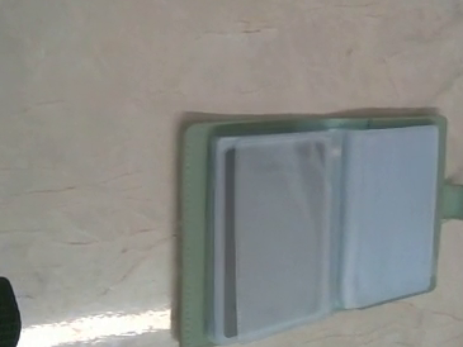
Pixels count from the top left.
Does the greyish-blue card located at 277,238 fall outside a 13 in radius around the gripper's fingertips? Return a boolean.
False
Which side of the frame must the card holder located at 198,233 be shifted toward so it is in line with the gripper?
right
